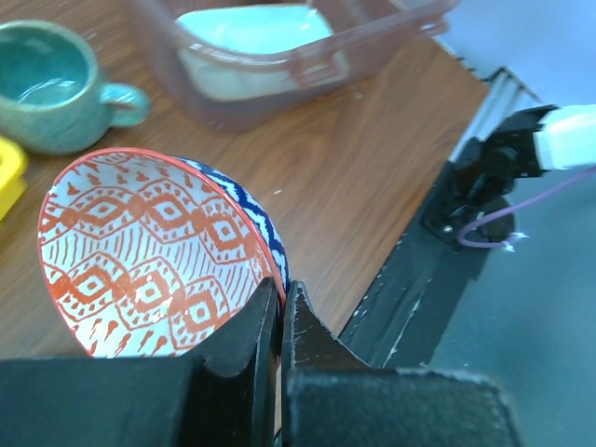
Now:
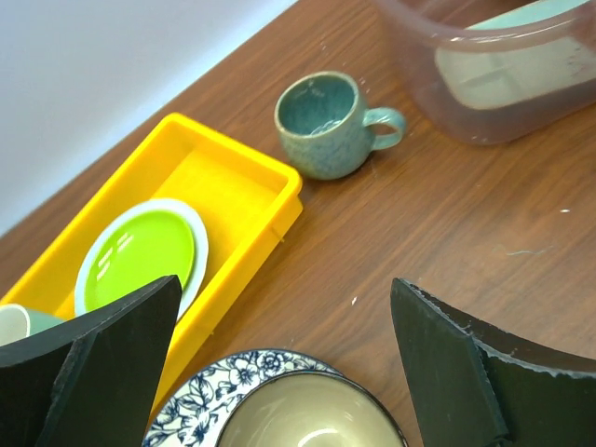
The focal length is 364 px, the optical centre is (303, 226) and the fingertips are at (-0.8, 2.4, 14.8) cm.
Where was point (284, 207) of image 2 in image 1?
[2, 192]
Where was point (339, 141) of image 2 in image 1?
[74, 116]
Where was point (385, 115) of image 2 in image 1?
[127, 94]
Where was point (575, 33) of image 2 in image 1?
[286, 70]
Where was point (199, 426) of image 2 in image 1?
out of view
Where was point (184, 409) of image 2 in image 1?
out of view
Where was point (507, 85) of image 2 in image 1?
[238, 89]
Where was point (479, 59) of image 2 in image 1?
[217, 66]
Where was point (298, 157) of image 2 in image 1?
[15, 128]
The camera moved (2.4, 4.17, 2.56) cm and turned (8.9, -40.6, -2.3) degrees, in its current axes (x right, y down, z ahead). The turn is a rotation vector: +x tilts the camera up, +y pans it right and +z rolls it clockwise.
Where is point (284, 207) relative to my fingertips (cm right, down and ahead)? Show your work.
Same point in image 1: (2, 192)
Lens distortion: small
Corrected for the turn = (2, 192) rotated by (-8.9, 40.6, 2.3) degrees = (310, 247)
Parallax in y = 247 - 207 = 40 px
Pixels from centre = 247 - 226 = 21 px
Depth = (focal length * move down - pixels from centre * move ahead) / parallax = (364 * 4.17 - 21 * 2.56) / 40 = (1517.88 - 53.76) / 40 = 1464.12 / 40 = 36.6 cm
Right of the camera = (x - centre x) * depth / focal length = (284 - 303) * 36.6 / 364 = -1.9 cm
Down from the camera = (y - centre y) * depth / focal length = (207 - 226) * 36.6 / 364 = -1.9 cm
Offset = (right, down, depth) - fingertips = (-1.9, -1.9, 36.6) - (-0.8, 2.4, 14.8) = (-1.1, -4.3, 21.8) cm
If I closed now, would that point be between the fingertips? no
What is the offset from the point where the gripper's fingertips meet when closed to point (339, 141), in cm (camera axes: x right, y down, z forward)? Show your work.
Same point in image 1: (74, 116)
Lens distortion: small
Corrected for the turn = (74, 116) rotated by (-8.9, 40.6, 2.3) degrees = (362, 186)
Parallax in y = 186 - 141 = 45 px
Pixels from centre = 186 - 226 = -40 px
Depth = (focal length * move down - pixels from centre * move ahead) / parallax = (364 * 4.17 - (-40) * 2.56) / 45 = (1517.88 - (-102.4)) / 45 = 1620.28 / 45 = 36.0 cm
Right of the camera = (x - centre x) * depth / focal length = (339 - 303) * 36.0 / 364 = 3.6 cm
Down from the camera = (y - centre y) * depth / focal length = (141 - 226) * 36.0 / 364 = -8.4 cm
Offset = (right, down, depth) - fingertips = (3.6, -8.4, 36.0) - (-0.8, 2.4, 14.8) = (4.4, -10.8, 21.2) cm
If I closed now, would that point be between the fingertips? no
